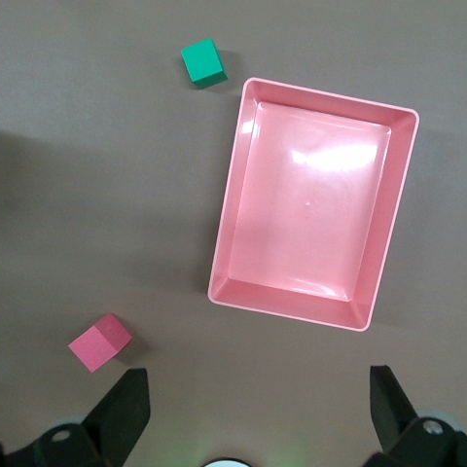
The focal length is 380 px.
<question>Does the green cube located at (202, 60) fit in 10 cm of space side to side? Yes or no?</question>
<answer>yes</answer>
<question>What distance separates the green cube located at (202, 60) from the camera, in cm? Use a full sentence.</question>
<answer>Along the camera's viewing axis, the green cube located at (202, 60) is 54.4 cm out.</answer>
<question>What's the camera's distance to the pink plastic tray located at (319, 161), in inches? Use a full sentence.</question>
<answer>The pink plastic tray located at (319, 161) lies at roughly 24.0 in from the camera.</answer>
